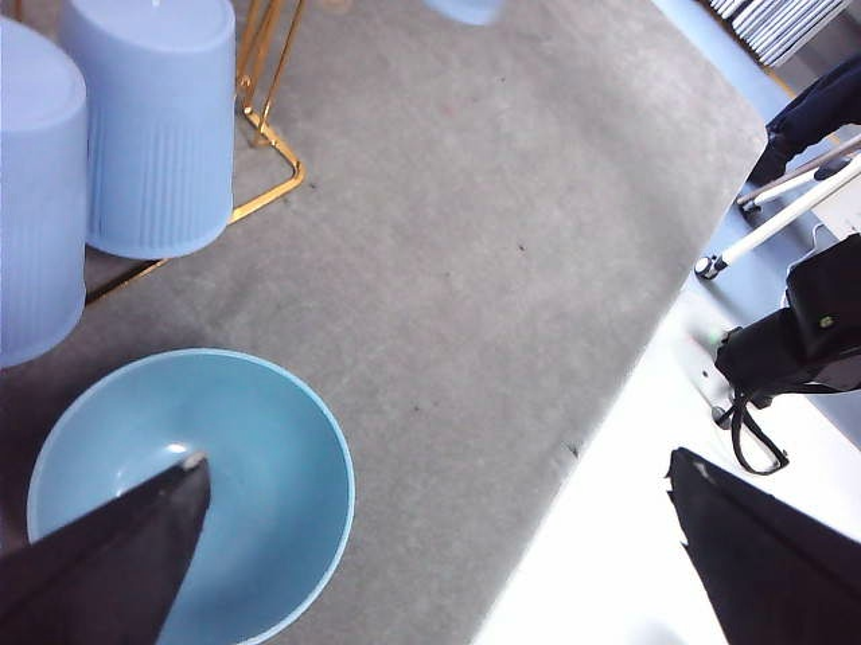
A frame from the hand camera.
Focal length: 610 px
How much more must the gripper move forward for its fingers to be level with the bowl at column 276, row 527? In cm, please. 12.8
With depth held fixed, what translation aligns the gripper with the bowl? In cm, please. left by 7.7; down by 11.7
